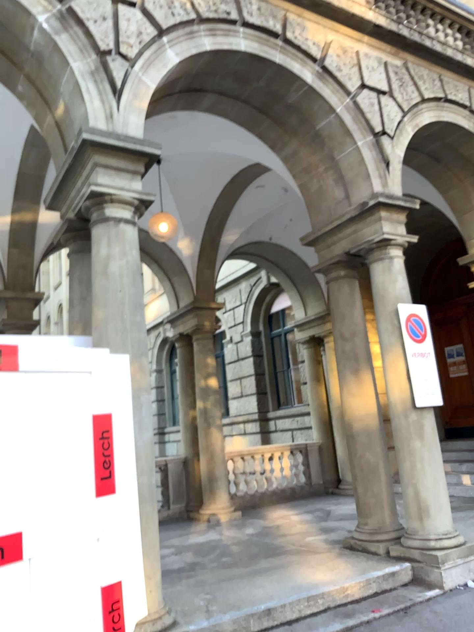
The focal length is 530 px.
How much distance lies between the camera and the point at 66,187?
452cm

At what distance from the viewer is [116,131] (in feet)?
13.3

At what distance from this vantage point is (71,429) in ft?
10.4

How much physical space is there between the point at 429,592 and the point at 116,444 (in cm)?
308

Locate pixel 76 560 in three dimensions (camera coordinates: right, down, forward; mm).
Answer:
(-903, 1423, 3004)

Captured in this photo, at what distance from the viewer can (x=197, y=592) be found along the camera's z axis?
168 inches

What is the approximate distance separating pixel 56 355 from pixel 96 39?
2.58 m

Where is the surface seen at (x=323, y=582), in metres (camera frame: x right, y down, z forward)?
(0.73, 2.28, 4.42)

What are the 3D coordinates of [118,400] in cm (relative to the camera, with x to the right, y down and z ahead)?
(-76, 59, 345)

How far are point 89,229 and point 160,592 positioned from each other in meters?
2.89

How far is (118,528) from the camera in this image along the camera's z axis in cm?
330

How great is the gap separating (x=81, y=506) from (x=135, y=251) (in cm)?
180

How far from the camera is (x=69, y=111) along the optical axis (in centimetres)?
457

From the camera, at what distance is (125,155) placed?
3.98 metres

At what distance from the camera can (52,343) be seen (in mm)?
3176

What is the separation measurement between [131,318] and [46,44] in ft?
7.61

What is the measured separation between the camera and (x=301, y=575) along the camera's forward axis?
460 cm
